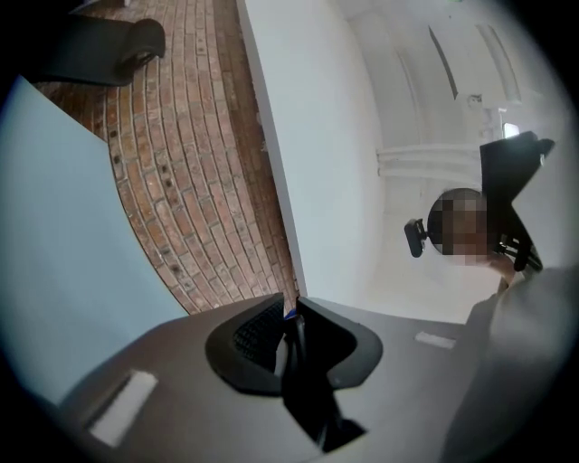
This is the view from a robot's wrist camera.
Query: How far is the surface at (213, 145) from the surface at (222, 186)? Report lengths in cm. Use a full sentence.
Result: Measured point to point, the surface at (213, 145) and the surface at (222, 186) are 19.0 cm apart.
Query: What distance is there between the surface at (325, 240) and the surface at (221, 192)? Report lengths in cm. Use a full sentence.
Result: Going straight from the surface at (325, 240) to the surface at (221, 192) covers 66.6 cm.
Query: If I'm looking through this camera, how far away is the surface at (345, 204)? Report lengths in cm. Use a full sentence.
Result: The camera sees the surface at (345, 204) at a depth of 95.4 cm.
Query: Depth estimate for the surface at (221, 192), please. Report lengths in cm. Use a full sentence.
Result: Looking through the camera, the surface at (221, 192) is about 56.6 cm away.
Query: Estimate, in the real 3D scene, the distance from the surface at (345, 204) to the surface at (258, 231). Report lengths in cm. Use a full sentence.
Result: Taking depth into account, the surface at (345, 204) and the surface at (258, 231) are 64.8 cm apart.
